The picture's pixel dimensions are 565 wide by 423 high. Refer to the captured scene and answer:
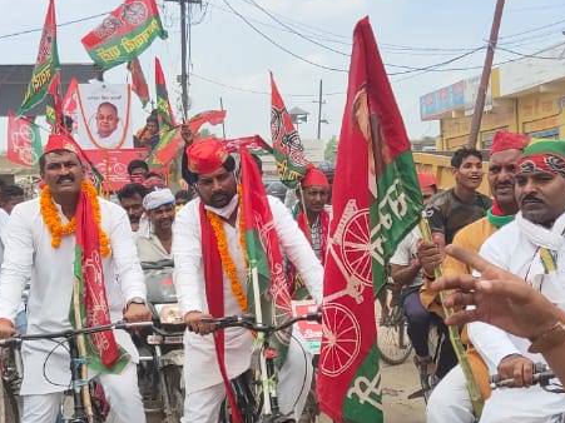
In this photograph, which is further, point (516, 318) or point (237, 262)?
point (237, 262)

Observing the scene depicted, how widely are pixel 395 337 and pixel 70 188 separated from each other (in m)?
6.66

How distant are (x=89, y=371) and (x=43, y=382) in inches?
12.4

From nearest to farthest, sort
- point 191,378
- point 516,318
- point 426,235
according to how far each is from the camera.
point 516,318 < point 426,235 < point 191,378

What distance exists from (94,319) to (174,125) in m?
14.7

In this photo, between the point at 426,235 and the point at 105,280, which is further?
the point at 105,280

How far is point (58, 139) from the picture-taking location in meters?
5.50

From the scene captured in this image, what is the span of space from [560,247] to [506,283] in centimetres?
236

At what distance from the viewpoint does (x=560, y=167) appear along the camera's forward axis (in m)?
4.24

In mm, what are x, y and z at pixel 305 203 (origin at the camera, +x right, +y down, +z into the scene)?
(188, -63, 9252)

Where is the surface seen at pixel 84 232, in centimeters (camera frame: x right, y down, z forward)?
(-99, 11, 546)

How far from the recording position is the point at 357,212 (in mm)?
4276

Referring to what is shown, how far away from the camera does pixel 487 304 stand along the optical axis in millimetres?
1943

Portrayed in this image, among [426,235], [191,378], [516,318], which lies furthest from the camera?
[191,378]

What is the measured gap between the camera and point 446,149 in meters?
38.9

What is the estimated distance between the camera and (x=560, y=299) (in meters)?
4.08

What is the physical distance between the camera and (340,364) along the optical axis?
4493mm

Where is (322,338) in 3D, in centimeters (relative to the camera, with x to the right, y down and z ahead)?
(18, 56, 481)

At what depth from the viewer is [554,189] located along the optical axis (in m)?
4.21

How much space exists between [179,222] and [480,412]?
1.79 m

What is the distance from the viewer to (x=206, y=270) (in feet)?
17.6

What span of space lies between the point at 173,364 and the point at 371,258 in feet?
11.4
